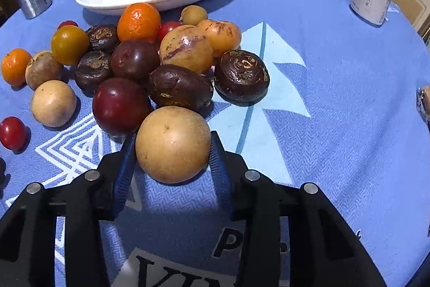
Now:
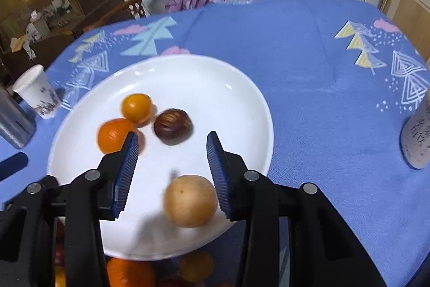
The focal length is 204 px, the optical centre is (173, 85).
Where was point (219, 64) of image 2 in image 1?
out of view
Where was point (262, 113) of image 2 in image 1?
out of view
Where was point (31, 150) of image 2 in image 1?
[47, 13]
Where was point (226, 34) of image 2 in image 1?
out of view
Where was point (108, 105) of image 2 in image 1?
out of view
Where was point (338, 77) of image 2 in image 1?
out of view
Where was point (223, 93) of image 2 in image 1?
out of view
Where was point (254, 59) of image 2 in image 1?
out of view
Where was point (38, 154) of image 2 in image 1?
[54, 12]
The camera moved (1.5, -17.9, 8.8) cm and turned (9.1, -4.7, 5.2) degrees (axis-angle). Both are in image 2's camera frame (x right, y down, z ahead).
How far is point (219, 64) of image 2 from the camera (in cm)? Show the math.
Same point in image 1: out of view, so can't triangulate
Depth ≈ 24.5 cm
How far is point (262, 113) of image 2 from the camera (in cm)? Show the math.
Same point in image 1: out of view, so can't triangulate
Depth ≈ 17.8 cm
